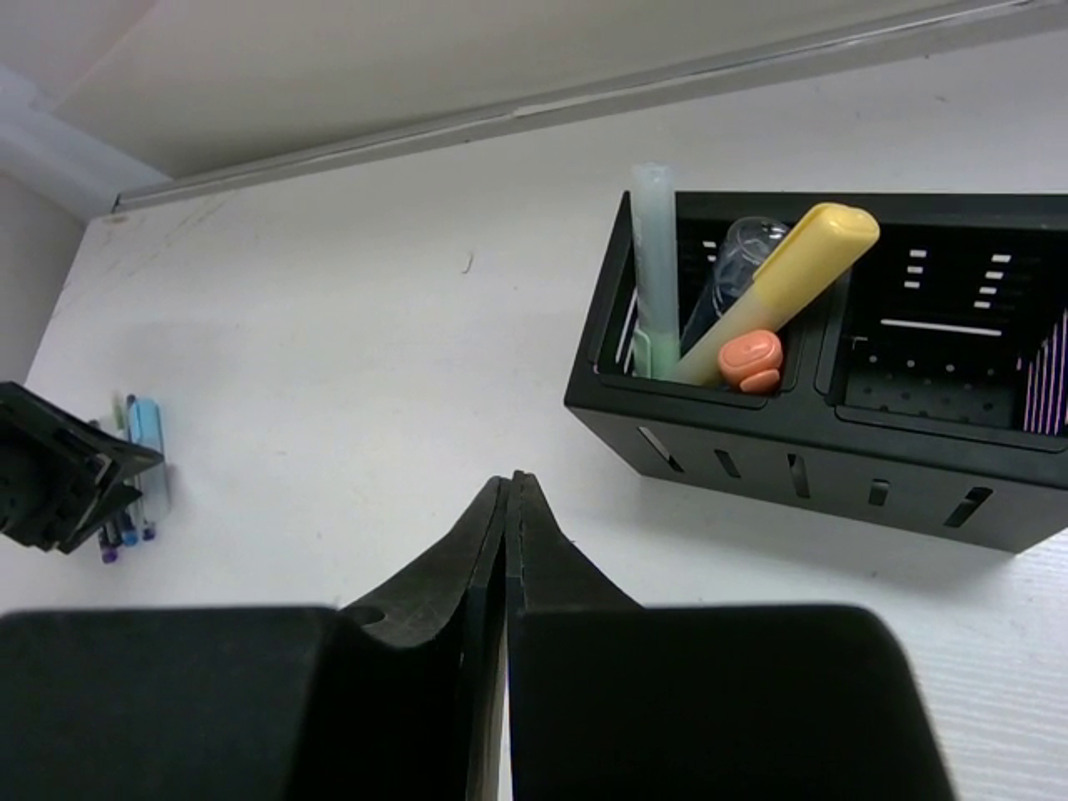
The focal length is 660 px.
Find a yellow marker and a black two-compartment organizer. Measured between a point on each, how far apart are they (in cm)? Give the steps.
Yellow marker: at (831, 234), depth ≈ 21.0 cm
Black two-compartment organizer: at (962, 379), depth ≈ 31.6 cm
Gap across the image ≈ 11.9 cm
Depth gap = 31.6 − 21.0 = 10.6 cm
Straight-line distance = √(gap across the image² + depth gap²) = √(11.9² + 10.6²) = 15.9 cm
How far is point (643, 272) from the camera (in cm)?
28.6
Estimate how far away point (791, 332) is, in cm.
24.9
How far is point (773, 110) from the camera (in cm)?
43.8
